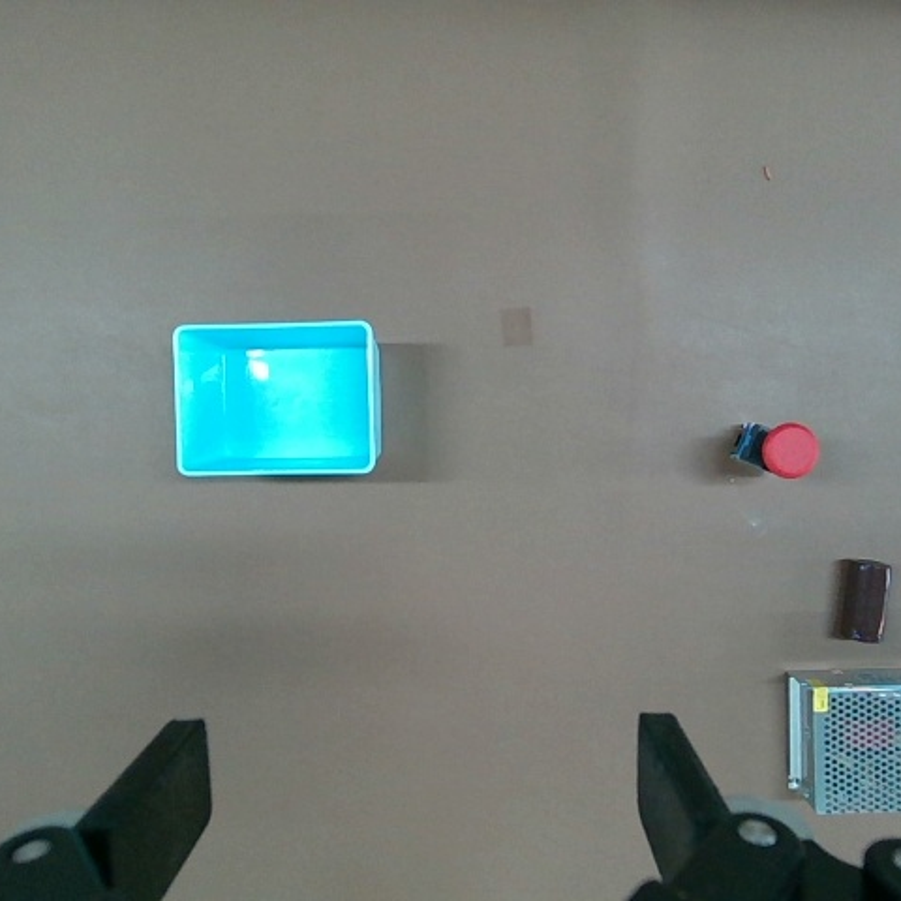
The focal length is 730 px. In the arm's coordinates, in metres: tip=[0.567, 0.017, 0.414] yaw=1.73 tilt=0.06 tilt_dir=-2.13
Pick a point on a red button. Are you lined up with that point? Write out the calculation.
Red button: pixel (791, 445)
Spot straight below the gripper: (486, 511)
Gap right in the image ≈ 0.213 m
Gap up in the image ≈ 0.051 m
Image right, in the arm's axes = (cos(yaw), sin(yaw)) = (cos(1.73), sin(1.73)) = (-0.159, 0.987)
Image up, in the arm's axes = (-sin(yaw), cos(yaw)) = (-0.987, -0.159)
Move = gap right * image right + gap up * image up = 0.213 * (-0.159, 0.987) + 0.051 * (-0.987, -0.159) = (-0.084, 0.202) m
Target = tip + move = (0.567, 0.017) + (-0.084, 0.202) = (0.483, 0.219) m
Length of the move = sqrt((-0.084)^2 + 0.202^2) = 0.219 m
Lined up (within 0.02 m)? 0.219 >= 0.02, so no
